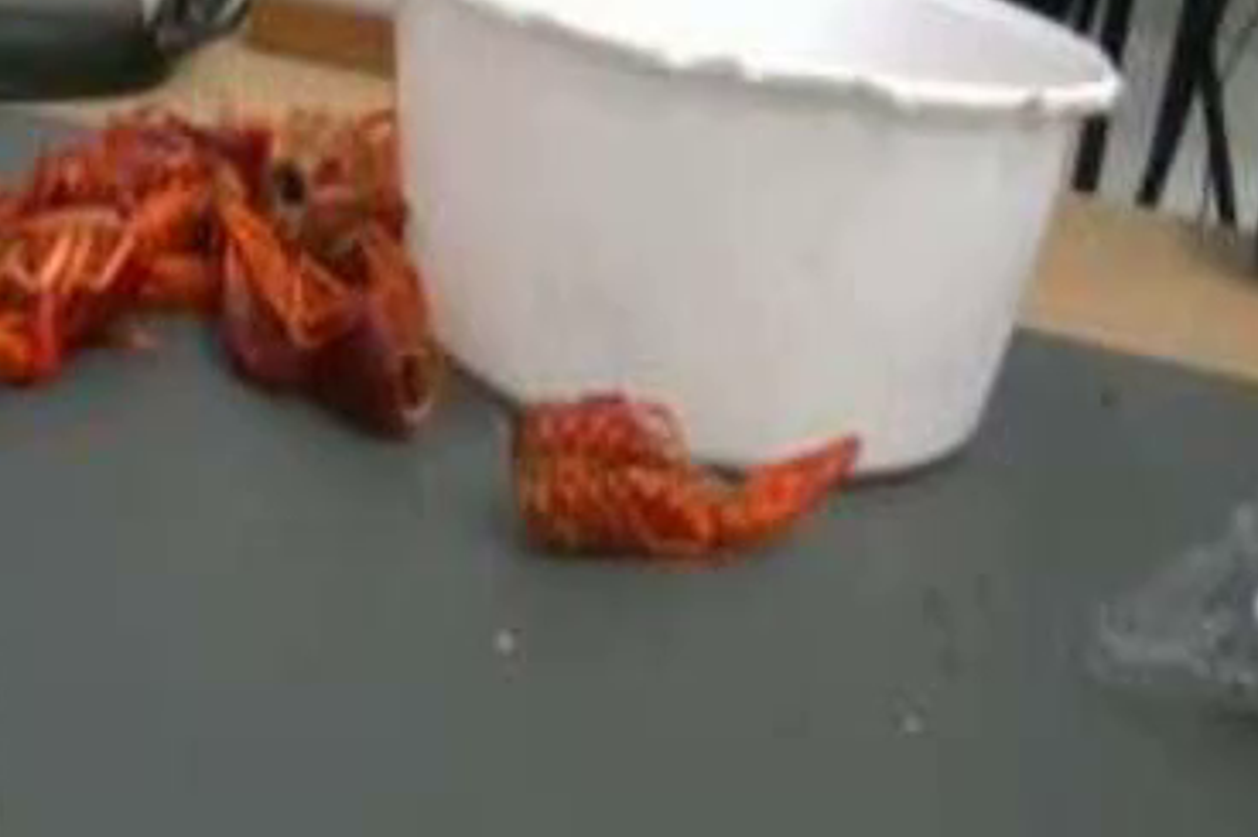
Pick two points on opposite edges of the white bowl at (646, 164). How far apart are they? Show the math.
Physical size ≈ 18.1 cm
Edge pixels: (401, 92), (1027, 277)
Size in pixels = √((1027 - 401)² + (277 - 92)²) = 653 px
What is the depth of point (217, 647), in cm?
34.9
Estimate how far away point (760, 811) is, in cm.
33.0
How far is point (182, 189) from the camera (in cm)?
49.6
